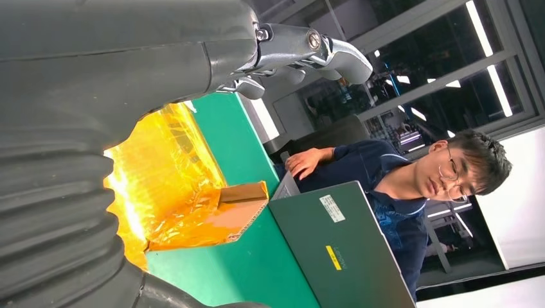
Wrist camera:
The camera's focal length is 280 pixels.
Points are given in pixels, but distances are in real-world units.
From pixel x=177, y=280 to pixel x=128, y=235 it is 9.9cm.
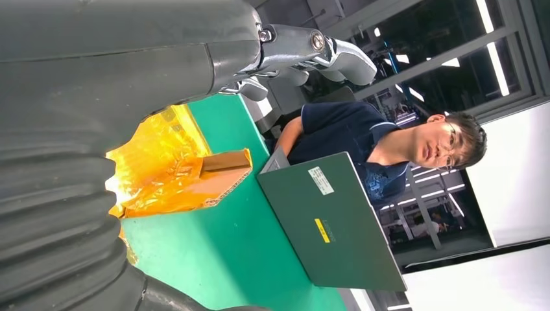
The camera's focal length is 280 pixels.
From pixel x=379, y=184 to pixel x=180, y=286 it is 64.1cm.
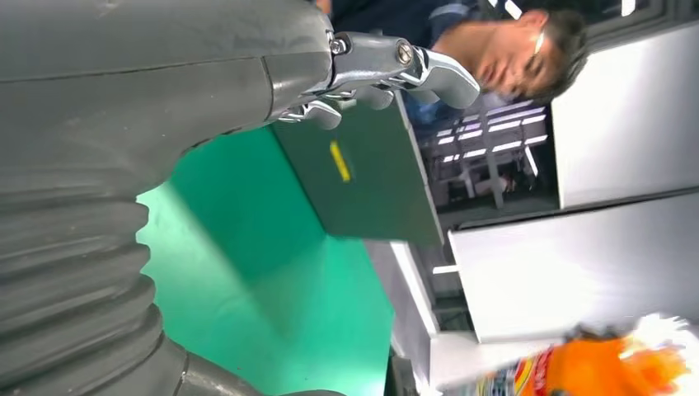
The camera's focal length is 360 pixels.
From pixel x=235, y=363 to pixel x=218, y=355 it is 3.1cm.
